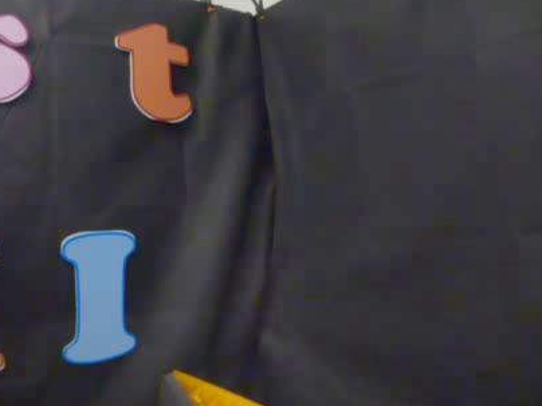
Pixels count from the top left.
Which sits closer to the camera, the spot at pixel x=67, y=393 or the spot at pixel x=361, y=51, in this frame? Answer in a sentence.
The spot at pixel x=67, y=393 is closer.

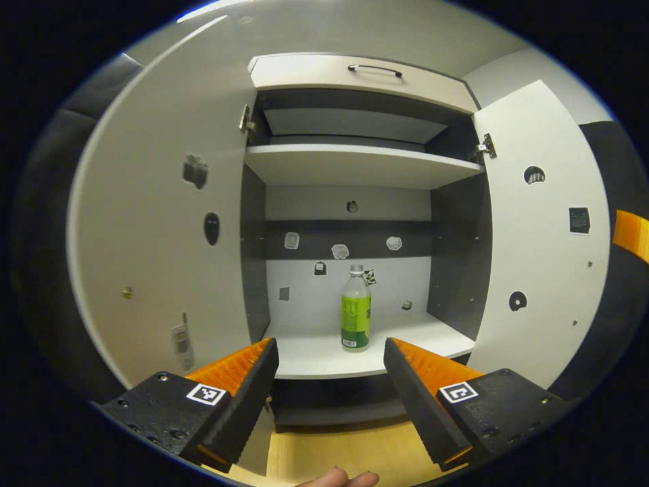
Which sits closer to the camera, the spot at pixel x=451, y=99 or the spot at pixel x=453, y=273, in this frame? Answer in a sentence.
The spot at pixel x=451, y=99 is closer.

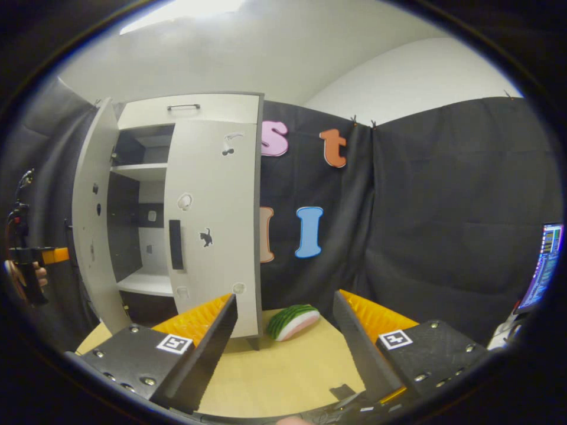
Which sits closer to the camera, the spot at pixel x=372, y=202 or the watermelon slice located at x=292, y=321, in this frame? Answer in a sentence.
The watermelon slice located at x=292, y=321 is closer.

